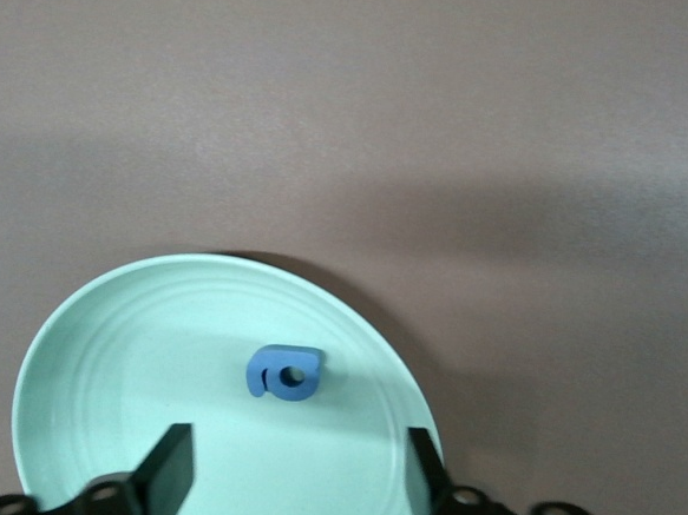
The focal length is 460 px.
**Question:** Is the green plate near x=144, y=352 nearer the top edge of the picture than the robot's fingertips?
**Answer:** yes

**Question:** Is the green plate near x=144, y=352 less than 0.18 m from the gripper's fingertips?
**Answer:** yes

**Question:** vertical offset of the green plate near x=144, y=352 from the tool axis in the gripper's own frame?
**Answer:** up: 0.025 m

